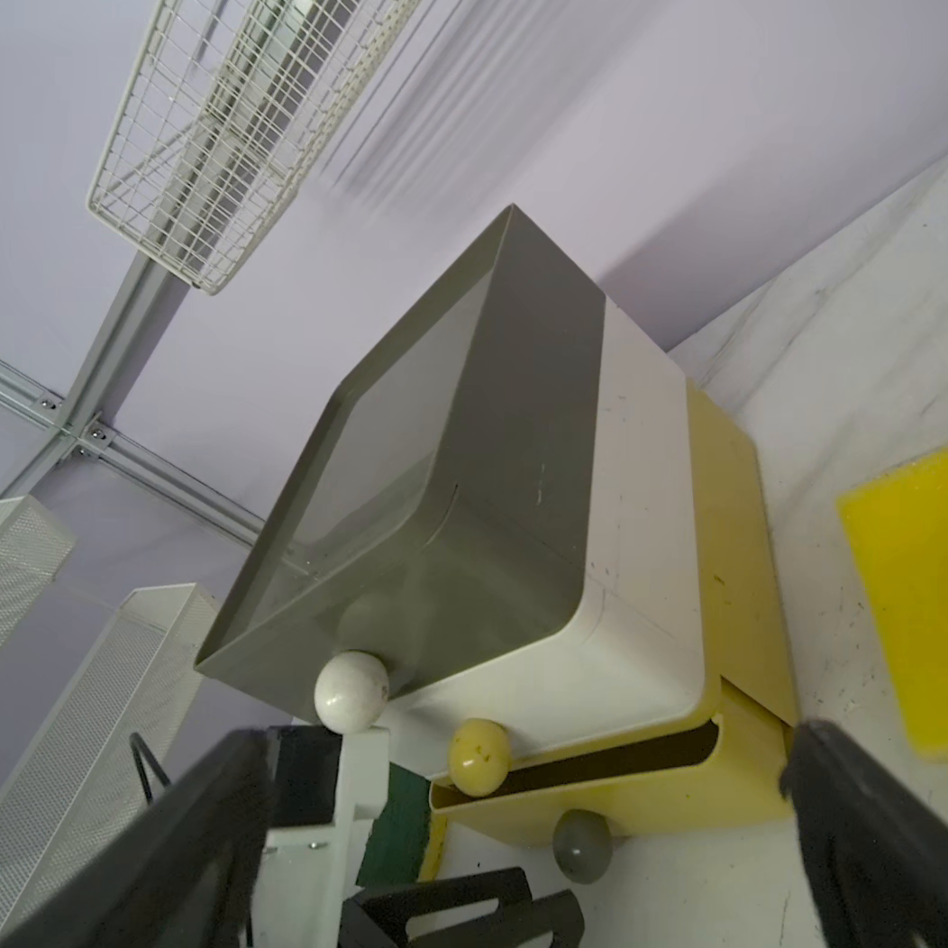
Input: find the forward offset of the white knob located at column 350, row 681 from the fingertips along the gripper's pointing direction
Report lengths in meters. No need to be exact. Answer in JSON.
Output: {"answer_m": 0.10}
